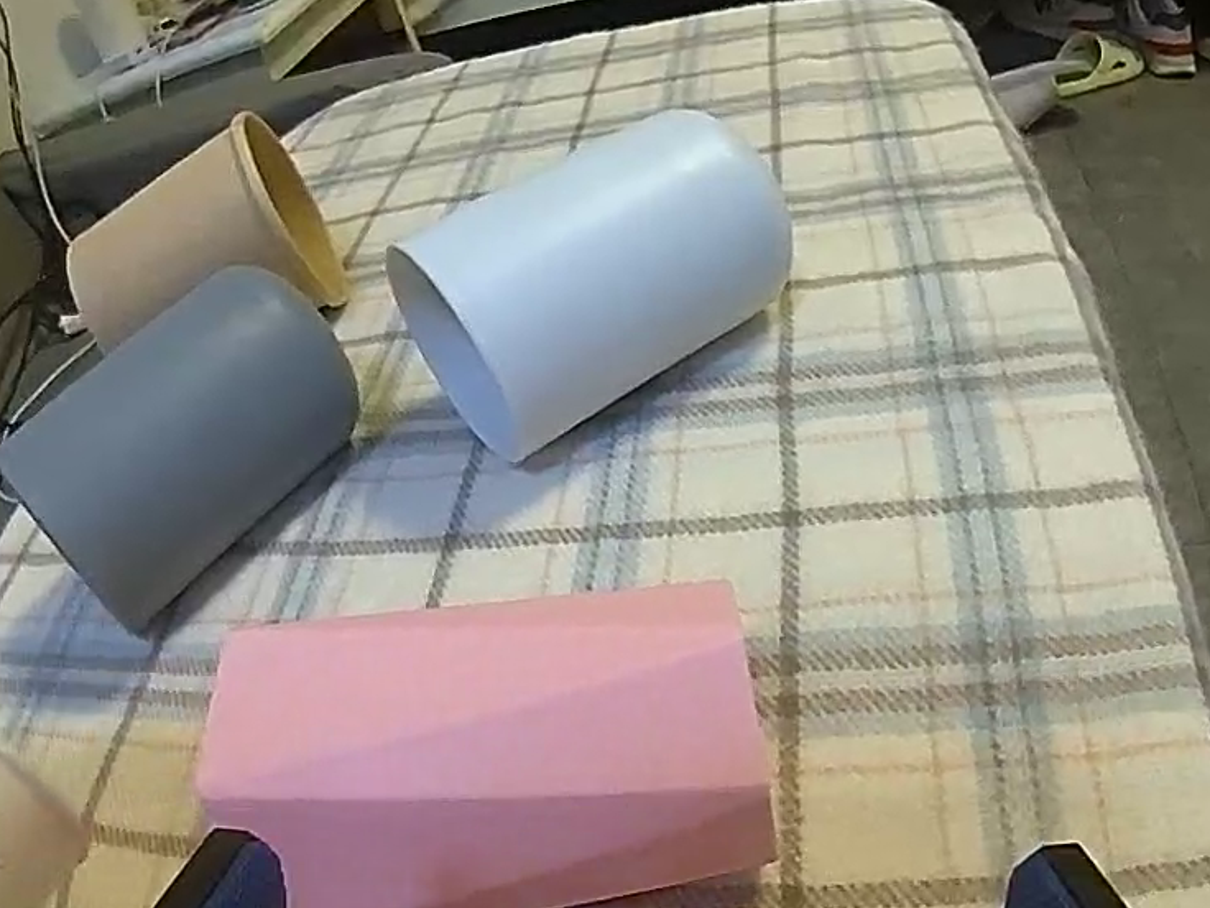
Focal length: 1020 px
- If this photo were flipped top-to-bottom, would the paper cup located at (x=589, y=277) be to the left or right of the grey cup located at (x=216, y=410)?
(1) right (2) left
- (1)
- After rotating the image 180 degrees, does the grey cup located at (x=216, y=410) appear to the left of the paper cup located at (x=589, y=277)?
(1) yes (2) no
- (2)
